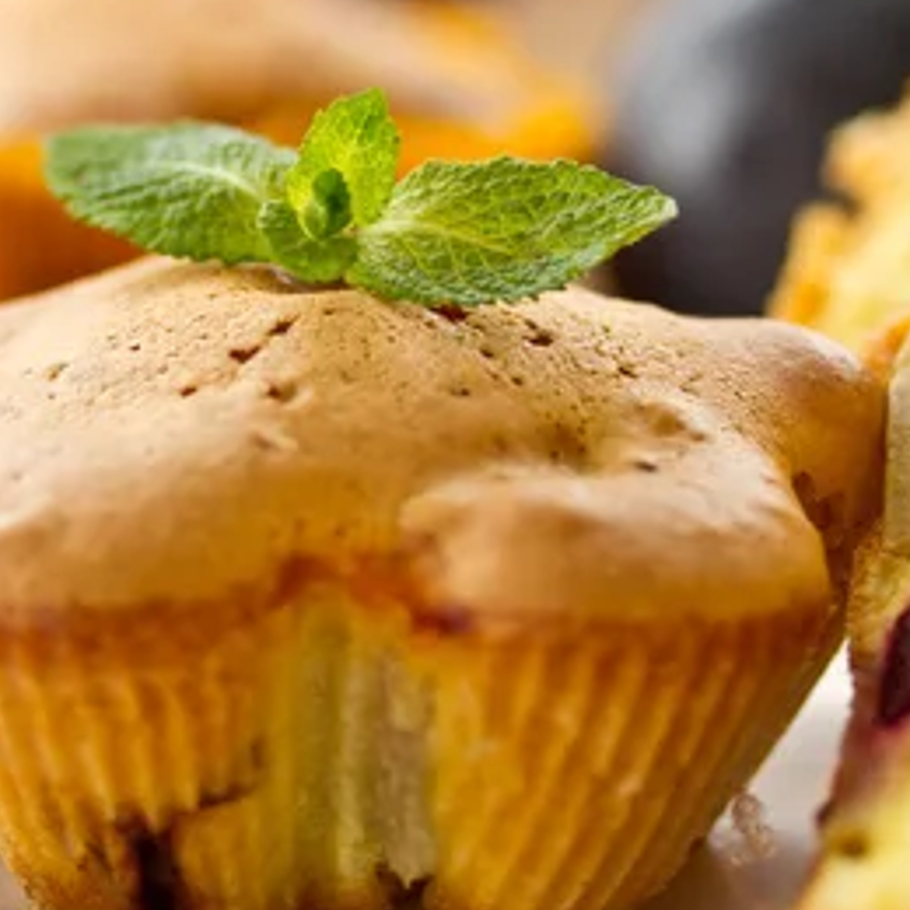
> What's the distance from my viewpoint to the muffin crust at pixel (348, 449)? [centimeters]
The camera is 29.5 centimeters from the muffin crust at pixel (348, 449).
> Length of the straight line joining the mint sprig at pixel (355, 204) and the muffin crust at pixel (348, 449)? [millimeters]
approx 29 millimeters
